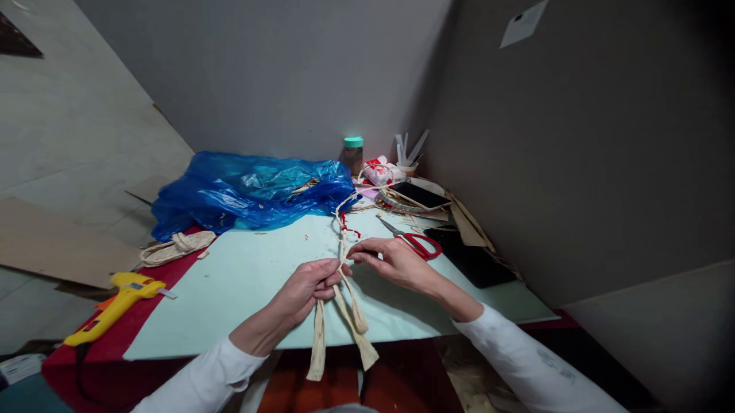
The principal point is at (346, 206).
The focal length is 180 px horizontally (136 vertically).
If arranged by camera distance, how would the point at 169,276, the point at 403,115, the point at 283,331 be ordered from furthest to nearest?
the point at 403,115, the point at 169,276, the point at 283,331

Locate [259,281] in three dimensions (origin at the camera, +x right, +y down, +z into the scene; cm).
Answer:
(-15.8, 18.1, 32.6)

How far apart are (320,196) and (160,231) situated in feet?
1.227

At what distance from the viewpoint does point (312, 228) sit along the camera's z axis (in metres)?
0.430

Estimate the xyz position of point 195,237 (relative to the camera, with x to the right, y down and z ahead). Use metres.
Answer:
(-0.341, 0.093, 0.405)

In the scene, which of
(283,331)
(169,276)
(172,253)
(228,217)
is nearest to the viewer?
(283,331)

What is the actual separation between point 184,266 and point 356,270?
339 millimetres

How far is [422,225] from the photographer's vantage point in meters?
0.418

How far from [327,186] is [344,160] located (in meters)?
0.226

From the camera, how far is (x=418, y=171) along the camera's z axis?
60.7 cm

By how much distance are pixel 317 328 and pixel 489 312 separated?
214mm

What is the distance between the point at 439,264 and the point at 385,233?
0.127m

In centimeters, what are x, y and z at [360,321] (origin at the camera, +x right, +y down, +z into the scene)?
(1.9, 20.1, 23.5)

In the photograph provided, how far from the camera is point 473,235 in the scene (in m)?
0.361

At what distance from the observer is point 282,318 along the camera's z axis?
21.6 cm

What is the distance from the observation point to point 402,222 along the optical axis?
431 mm

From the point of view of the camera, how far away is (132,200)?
4.008 ft

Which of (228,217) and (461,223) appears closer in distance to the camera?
(461,223)

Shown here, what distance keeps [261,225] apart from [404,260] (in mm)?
359

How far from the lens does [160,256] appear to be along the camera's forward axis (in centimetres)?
36.5

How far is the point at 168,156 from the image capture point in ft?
4.349

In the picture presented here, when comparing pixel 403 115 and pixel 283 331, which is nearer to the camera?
pixel 283 331
